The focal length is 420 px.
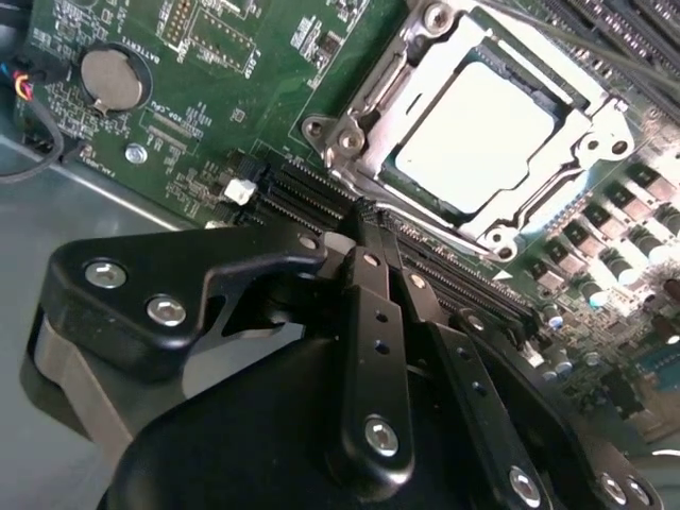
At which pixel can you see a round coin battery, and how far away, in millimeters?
(115,80), 140 millimeters

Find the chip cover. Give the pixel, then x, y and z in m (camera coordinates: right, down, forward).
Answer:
[420, 69], at (0.026, -0.058, 0.132)

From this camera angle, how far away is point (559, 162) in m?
0.148

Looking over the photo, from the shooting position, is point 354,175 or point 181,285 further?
point 354,175

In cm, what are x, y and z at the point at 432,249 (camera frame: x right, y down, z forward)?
(4.0, -0.2, 17.8)

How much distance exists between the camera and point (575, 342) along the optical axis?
0.204 metres

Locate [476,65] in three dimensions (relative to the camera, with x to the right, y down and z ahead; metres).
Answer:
(0.043, -0.058, 0.129)

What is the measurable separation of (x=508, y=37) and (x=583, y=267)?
10.2cm

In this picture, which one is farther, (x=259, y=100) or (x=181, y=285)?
(x=259, y=100)

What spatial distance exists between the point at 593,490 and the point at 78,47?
18.6 cm

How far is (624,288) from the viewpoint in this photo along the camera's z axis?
0.185m

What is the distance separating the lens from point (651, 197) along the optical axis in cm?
15.4

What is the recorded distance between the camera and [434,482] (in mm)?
66

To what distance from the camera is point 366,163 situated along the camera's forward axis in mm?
151

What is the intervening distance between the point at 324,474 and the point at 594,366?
20.4 centimetres

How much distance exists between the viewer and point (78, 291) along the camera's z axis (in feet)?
0.213

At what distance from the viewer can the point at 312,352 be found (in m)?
0.082

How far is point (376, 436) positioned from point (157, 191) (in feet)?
0.466

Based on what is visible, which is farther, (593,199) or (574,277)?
(574,277)

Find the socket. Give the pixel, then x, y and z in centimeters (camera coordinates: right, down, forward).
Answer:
(595,121), at (8.8, -4.5, 14.2)
